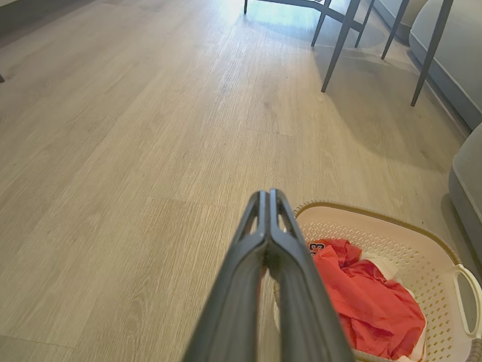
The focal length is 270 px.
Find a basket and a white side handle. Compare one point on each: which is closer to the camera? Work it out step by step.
Basket: pixel (386, 237), depth ≈ 51.6 cm
White side handle: pixel (476, 334), depth ≈ 35.7 cm
Compare the depths: 35.7 < 51.6
Closer to the camera: white side handle
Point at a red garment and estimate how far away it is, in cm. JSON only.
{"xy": [377, 307], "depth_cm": 42.8}
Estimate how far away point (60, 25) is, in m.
1.195
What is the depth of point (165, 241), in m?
0.556
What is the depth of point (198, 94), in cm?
96.0
